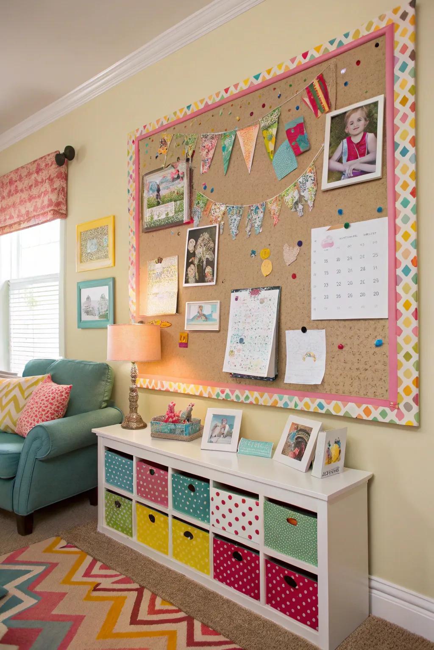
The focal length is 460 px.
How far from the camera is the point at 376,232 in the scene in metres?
1.75

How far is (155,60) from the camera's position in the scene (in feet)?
8.85

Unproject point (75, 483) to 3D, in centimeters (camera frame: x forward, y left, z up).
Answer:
(258, 80, -89)

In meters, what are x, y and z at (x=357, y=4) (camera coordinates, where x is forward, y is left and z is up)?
(1.83, -0.56, 1.29)

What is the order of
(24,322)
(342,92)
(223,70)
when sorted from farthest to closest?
(24,322) > (223,70) > (342,92)

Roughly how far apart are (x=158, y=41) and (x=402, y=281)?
2.01 meters

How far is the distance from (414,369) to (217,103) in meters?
1.62

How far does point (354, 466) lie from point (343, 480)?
7.4 inches

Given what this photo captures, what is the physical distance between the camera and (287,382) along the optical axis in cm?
200

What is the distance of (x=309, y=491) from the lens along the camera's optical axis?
1540 millimetres

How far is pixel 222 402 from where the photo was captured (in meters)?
2.29

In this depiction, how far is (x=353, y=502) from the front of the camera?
1660mm

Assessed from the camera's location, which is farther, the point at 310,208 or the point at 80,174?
the point at 80,174

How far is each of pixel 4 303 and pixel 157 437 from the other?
2.65 metres

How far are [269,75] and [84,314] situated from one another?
76.1 inches

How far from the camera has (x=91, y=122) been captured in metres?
3.17

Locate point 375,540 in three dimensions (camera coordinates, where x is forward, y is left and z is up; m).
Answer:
(1.75, -0.61, -0.83)

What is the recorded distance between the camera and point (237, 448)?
202 cm

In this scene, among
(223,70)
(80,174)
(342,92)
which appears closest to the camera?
(342,92)

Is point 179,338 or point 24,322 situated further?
point 24,322

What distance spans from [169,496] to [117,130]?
89.6 inches

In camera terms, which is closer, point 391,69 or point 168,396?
point 391,69

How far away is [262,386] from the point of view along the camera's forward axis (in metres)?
2.10
